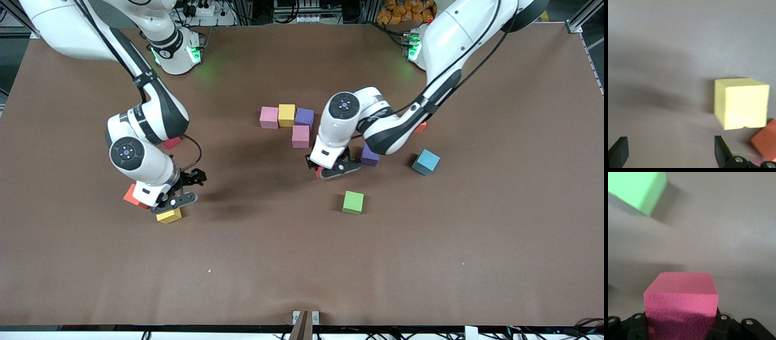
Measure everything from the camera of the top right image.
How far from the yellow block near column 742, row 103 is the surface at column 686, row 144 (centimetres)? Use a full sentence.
A string stretched from the surface at column 686, row 144 to the yellow block near column 742, row 103 would measure 13.4cm.
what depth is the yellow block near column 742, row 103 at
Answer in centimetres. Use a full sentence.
From the lens, the yellow block near column 742, row 103 is about 20.6cm away.
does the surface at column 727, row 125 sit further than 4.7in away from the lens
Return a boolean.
True
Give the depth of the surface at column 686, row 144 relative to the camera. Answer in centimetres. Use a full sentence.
In camera coordinates, the surface at column 686, row 144 has a depth of 27.2cm.
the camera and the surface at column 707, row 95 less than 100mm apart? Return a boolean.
False
